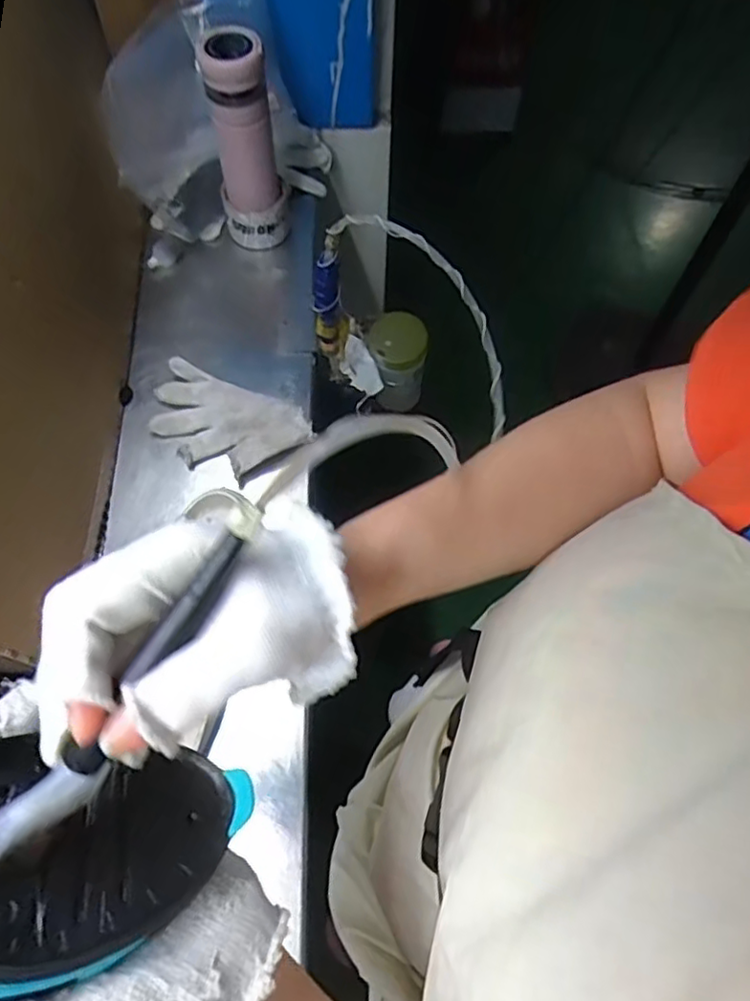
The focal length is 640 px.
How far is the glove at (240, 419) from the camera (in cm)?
70.6
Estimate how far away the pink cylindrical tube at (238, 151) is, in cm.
74.9
